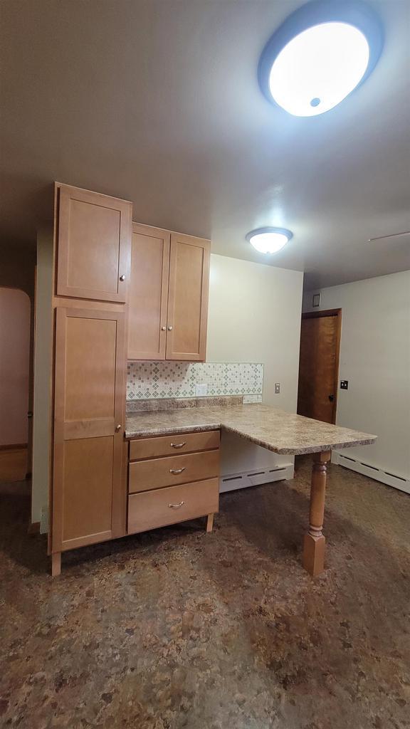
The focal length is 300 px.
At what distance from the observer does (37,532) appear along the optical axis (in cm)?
230

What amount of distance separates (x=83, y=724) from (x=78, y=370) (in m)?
1.53

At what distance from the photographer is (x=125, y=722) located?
1.13 metres

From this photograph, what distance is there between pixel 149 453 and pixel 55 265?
1335 mm

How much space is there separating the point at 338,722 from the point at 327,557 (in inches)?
40.6

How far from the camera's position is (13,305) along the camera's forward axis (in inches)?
164

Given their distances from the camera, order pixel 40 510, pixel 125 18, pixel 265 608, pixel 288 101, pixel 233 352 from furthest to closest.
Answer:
pixel 233 352 → pixel 40 510 → pixel 265 608 → pixel 288 101 → pixel 125 18

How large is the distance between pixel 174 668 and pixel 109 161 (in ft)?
8.10

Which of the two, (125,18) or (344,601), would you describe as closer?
(125,18)

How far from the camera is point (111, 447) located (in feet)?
6.40

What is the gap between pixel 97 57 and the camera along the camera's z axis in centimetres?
101

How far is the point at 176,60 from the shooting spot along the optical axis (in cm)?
101

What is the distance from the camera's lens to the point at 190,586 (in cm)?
182

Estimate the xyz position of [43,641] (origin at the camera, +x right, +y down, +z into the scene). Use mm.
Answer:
(-783, 1341, 1441)

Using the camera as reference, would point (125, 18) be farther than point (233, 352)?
No

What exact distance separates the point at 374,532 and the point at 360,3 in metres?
3.03

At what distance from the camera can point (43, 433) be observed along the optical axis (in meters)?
2.32

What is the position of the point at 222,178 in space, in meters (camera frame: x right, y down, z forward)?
(0.10, -1.05, 1.69)

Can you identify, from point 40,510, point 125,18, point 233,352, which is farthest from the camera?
point 233,352

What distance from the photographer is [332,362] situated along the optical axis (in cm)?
415

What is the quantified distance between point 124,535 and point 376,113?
261 cm

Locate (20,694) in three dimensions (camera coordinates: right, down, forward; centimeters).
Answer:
(-75, 135, 122)
